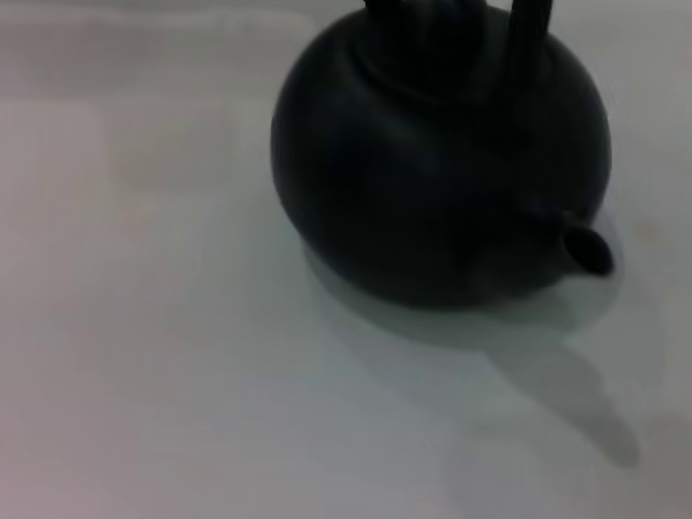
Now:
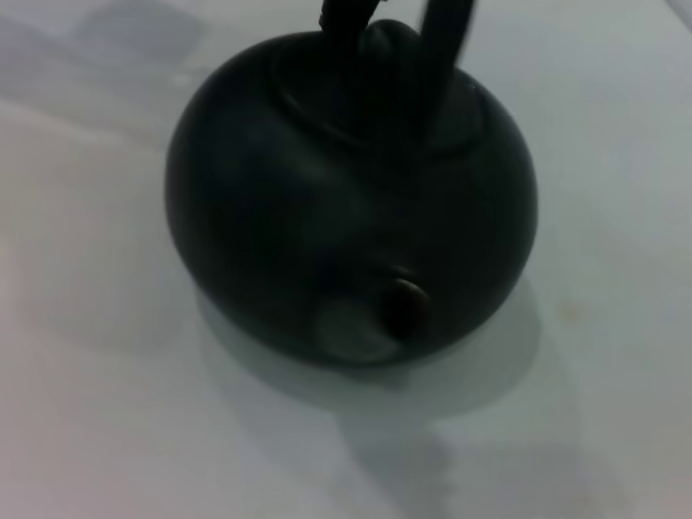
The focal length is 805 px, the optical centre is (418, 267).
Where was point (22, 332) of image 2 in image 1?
[165, 273]
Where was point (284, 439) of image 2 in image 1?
[393, 350]
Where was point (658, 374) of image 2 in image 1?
out of view
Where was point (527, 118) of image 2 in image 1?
[599, 50]
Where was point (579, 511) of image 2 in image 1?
[664, 401]
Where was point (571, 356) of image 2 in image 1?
[652, 267]
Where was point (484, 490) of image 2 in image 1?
[575, 386]
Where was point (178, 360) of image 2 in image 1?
[296, 289]
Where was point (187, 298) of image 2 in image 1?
[299, 237]
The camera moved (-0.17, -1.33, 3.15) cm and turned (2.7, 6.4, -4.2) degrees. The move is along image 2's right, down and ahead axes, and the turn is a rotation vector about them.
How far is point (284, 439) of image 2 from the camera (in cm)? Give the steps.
In image 1: (393, 350)
Lens distortion: small
With the camera's turn undone = (393, 350) rotated by (-2.7, -6.4, 4.2) degrees = (294, 384)
Disparity in y = 384 - 439 = -55 px
Pixels from centre = 384 - 267 = 117 px
Depth = (focal length · move down - pixels from centre · move ahead) / disparity = (805 · (-1.33) - 117 · 3.15) / (-55) = (-1070.65 - 368.55) / (-55) = -1439.2 / (-55) = 26.2 cm
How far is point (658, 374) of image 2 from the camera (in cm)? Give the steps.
In image 1: out of view, so can't triangulate
Depth by eye ≈ 33.2 cm
